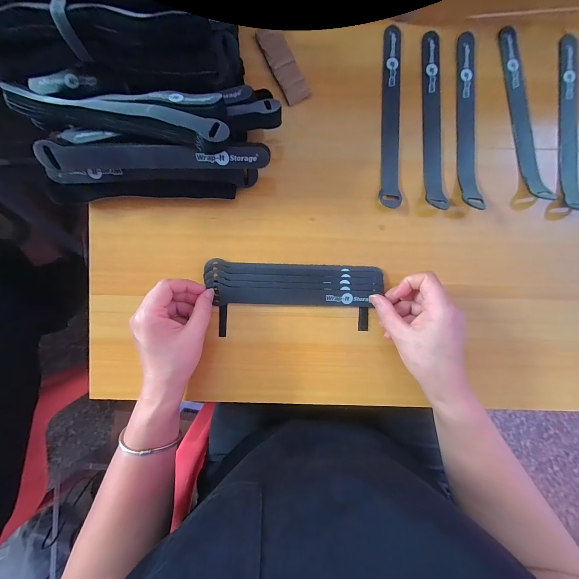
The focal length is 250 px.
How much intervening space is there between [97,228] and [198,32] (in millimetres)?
225

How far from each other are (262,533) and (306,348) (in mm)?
168

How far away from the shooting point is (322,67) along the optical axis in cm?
30.2

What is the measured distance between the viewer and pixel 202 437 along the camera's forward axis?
39.0 centimetres

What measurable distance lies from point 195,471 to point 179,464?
27 millimetres

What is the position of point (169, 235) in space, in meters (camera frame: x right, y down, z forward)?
(-0.141, -0.064, 0.300)

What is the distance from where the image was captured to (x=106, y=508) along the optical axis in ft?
0.779

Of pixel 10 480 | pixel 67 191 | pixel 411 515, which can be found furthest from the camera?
pixel 10 480

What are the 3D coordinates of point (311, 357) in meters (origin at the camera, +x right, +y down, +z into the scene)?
(0.026, 0.081, 0.302)

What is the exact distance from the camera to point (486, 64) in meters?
0.305

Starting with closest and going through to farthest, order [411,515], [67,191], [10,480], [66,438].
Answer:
1. [411,515]
2. [67,191]
3. [10,480]
4. [66,438]

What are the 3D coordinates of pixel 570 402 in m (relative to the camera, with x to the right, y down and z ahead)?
(0.332, 0.133, 0.301)

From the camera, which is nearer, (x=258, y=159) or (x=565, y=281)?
(x=258, y=159)

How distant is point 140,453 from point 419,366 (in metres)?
0.277

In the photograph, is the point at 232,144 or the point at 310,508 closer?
the point at 310,508

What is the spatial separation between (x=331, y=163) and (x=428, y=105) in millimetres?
134

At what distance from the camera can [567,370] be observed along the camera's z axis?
305 millimetres

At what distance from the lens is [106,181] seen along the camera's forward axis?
0.269 metres

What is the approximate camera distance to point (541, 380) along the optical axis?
0.308 m

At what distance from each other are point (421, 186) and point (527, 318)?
0.689 ft

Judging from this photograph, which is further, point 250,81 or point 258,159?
point 250,81

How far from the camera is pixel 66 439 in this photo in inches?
32.78

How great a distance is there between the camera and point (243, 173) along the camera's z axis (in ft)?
0.891
